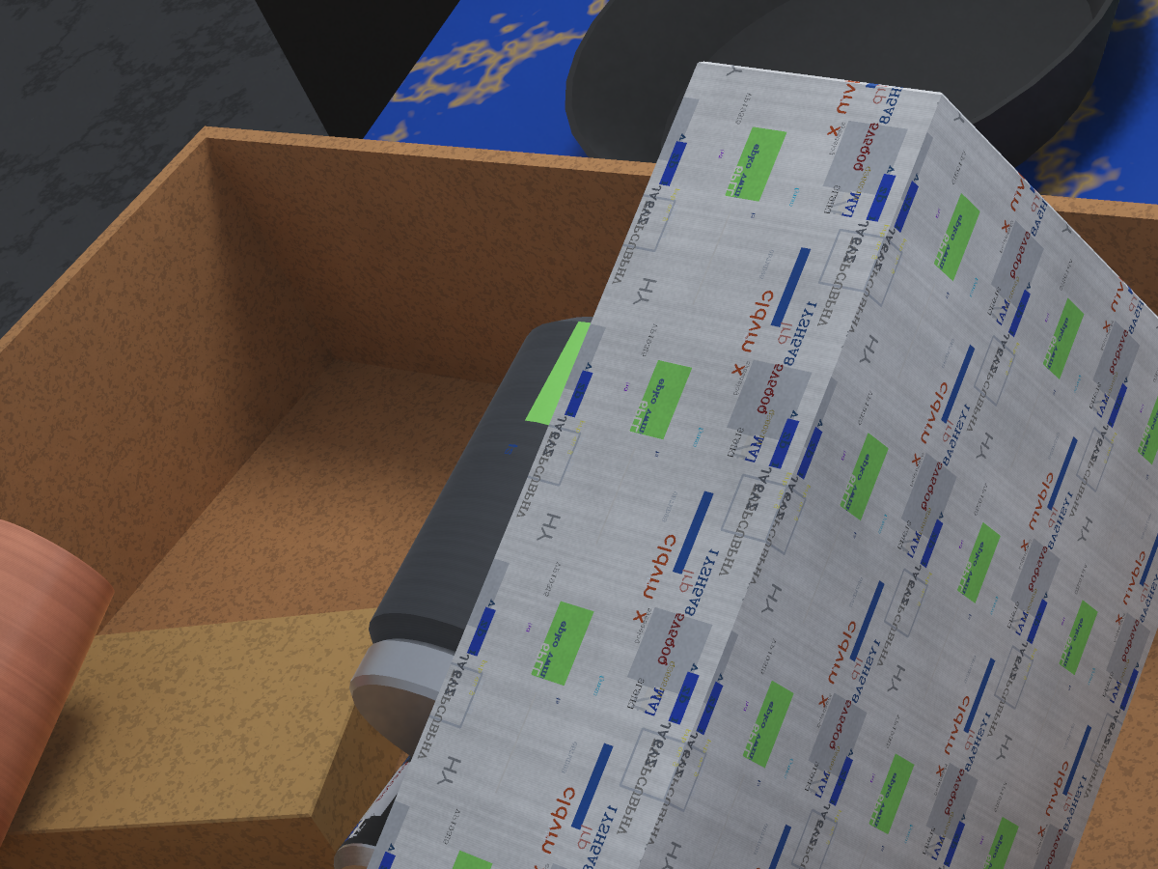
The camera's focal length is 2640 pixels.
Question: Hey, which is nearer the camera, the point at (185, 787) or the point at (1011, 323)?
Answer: the point at (1011, 323)

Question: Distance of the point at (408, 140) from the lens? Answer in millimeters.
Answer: 1208 mm

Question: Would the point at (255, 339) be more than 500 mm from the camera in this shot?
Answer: yes

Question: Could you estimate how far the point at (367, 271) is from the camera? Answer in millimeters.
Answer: 1029 mm

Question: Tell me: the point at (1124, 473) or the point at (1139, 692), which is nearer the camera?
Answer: the point at (1124, 473)

